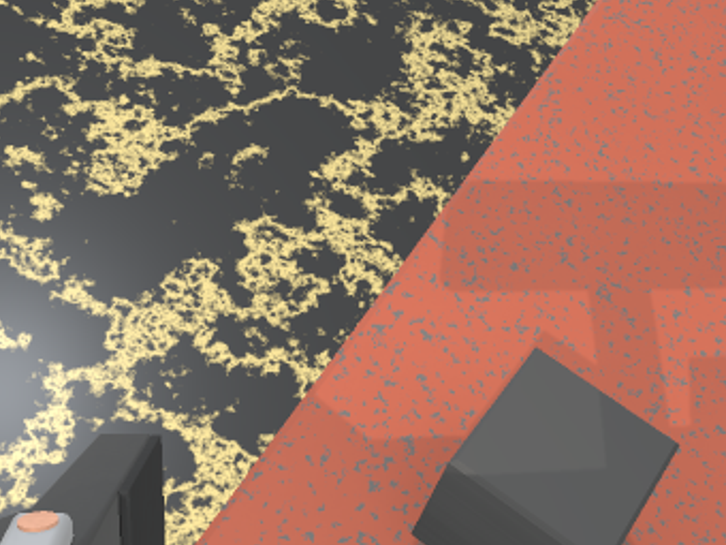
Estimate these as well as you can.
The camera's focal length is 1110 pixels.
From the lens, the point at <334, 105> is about 1.522 m away.
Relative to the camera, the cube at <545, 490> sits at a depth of 0.207 m.
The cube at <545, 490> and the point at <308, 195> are 1.222 m apart.
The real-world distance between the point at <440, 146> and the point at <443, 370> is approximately 1.271 m.
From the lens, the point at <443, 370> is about 0.261 m away.
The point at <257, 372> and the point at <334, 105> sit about 0.443 m from each other.
